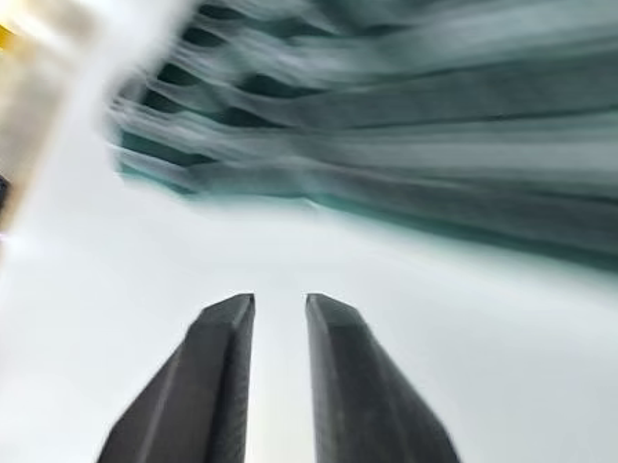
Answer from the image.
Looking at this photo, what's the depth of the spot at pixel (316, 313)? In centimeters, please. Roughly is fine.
About 8 centimeters.
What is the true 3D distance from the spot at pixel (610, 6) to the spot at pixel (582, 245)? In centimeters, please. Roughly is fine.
Estimated: 8 centimeters.
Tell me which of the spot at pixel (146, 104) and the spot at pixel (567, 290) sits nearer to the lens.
It's the spot at pixel (567, 290).
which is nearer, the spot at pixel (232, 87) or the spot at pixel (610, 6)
The spot at pixel (610, 6), it seems.
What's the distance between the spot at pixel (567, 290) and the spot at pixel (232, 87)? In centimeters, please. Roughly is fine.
19 centimeters
